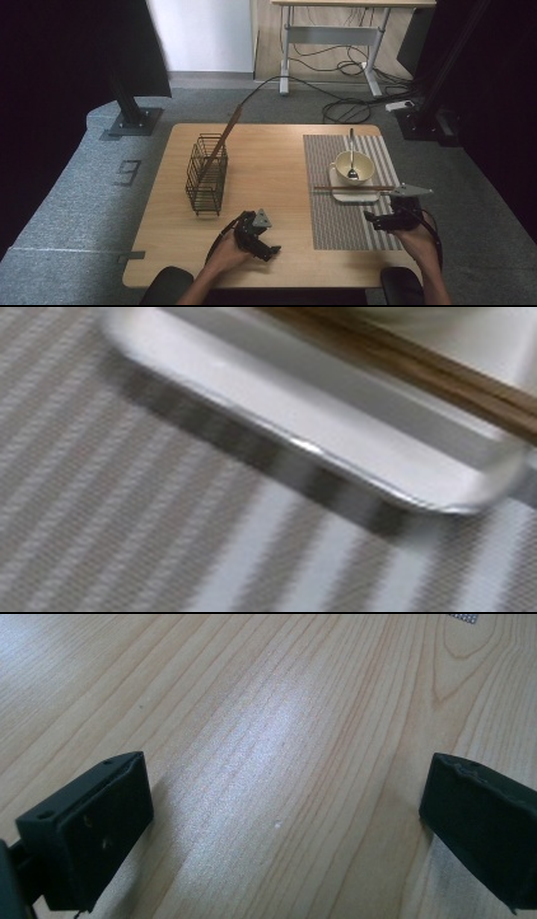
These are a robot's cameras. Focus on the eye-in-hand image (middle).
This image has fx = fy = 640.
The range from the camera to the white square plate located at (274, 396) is 23 cm.
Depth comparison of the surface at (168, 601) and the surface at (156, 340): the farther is the surface at (156, 340).
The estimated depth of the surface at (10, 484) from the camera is 20 cm.
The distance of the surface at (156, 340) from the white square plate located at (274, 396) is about 5 cm.
